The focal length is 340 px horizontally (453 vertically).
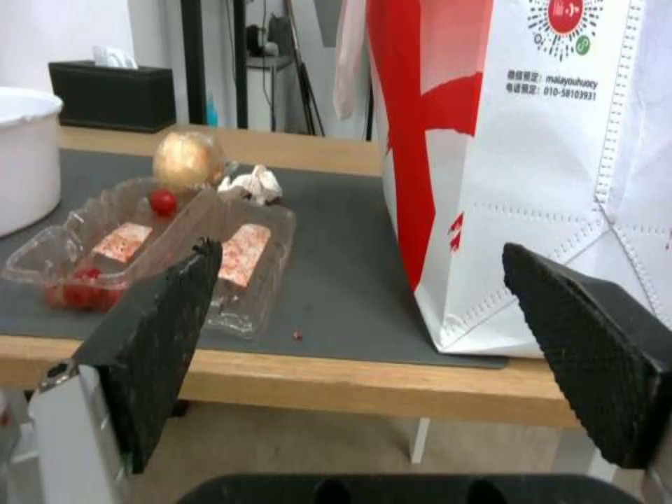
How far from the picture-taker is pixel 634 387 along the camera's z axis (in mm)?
71

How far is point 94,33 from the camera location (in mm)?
793

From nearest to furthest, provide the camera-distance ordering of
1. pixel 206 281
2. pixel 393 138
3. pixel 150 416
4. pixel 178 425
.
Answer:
pixel 150 416, pixel 206 281, pixel 393 138, pixel 178 425

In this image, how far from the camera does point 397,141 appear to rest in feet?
0.937

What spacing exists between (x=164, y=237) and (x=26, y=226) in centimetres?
17.5

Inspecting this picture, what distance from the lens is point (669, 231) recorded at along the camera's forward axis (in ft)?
0.793

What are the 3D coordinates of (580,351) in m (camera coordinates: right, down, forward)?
(0.063, 0.020, 0.087)

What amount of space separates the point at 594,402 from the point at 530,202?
186 mm

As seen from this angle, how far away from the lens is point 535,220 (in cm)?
24.6

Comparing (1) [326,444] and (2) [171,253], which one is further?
(1) [326,444]

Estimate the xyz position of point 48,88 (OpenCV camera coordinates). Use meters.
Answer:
(-0.699, -0.293, 0.825)

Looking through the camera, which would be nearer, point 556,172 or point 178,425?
point 556,172

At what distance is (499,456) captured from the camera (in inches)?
46.38

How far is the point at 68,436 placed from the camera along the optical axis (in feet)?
0.205

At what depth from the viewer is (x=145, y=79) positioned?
73.8 centimetres

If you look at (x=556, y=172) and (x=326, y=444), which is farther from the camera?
(x=326, y=444)

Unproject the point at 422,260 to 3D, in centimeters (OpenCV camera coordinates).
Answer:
(7.2, 0.7, 28.3)

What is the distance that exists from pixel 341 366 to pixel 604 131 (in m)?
0.222

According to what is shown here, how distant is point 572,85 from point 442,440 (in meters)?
1.169

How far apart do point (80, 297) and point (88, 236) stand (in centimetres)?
8.1

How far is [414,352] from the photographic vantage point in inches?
11.21

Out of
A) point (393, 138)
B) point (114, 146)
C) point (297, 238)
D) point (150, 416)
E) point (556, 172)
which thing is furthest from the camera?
point (114, 146)

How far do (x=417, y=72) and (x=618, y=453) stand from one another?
8.72 inches
